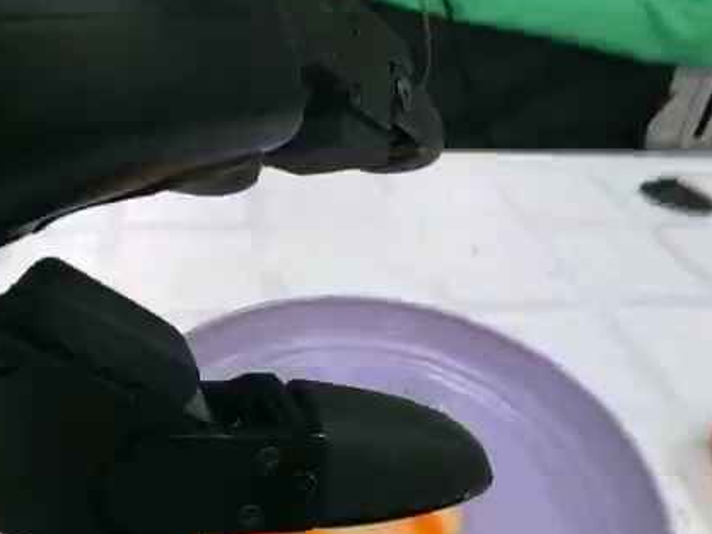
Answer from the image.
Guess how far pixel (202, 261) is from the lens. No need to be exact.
39 cm.
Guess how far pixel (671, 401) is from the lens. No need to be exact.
32 cm.
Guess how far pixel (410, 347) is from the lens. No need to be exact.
31 cm.
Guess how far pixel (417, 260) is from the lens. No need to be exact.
42 cm.
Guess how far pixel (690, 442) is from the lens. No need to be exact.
30 cm.
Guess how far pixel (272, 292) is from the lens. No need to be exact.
37 cm.
